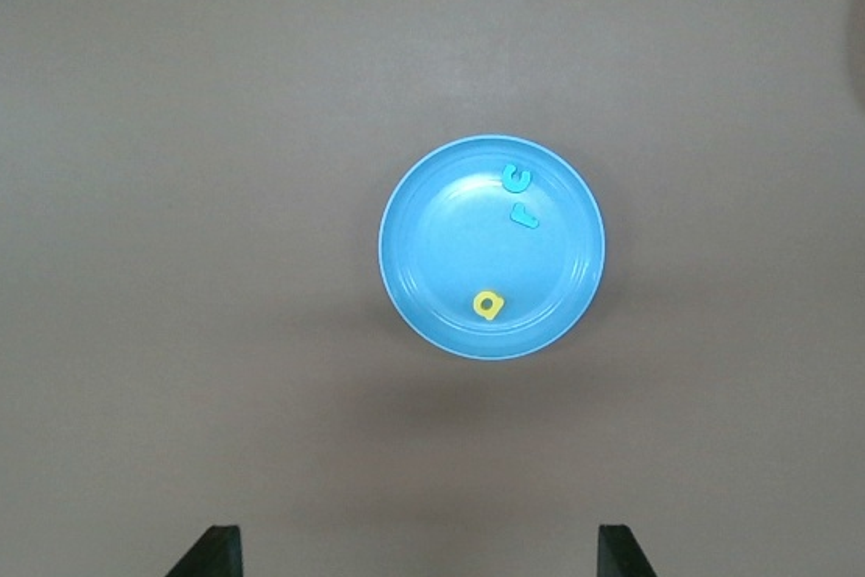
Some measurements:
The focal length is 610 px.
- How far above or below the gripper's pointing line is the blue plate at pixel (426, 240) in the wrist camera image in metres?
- 0.090 m up.
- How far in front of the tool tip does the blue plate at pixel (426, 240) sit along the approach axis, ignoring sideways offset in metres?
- 0.393 m.
